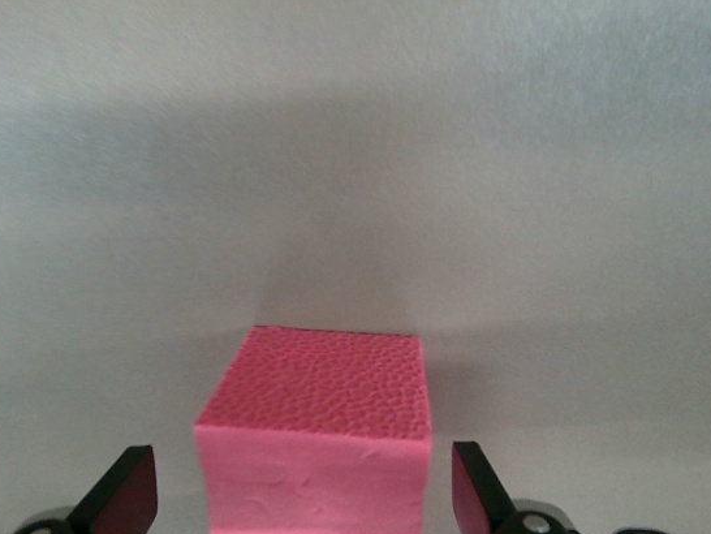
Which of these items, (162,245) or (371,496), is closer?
(371,496)

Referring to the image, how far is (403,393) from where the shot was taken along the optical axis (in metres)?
0.140

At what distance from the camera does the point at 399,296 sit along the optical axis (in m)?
0.175

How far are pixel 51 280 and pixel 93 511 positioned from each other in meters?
0.099

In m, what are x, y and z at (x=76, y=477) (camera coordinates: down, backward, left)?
(0.089, -0.207, 0.118)

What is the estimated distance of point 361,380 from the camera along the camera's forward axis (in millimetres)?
147

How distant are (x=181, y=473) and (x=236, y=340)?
67 mm

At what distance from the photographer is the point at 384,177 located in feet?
0.534

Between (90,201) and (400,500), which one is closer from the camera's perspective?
(400,500)

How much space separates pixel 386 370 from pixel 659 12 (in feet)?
0.423

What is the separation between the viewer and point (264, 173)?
16.4 cm

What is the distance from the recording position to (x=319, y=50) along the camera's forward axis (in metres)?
0.152

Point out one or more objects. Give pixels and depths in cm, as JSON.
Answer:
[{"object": "red block", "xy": [315, 464], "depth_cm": 12.5}]

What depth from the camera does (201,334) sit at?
0.183 meters

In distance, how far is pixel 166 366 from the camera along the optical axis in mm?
188

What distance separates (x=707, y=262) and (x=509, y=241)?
64mm

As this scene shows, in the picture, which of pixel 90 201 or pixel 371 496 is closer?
pixel 371 496

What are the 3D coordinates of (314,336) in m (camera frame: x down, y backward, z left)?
(0.024, -0.175, 0.014)
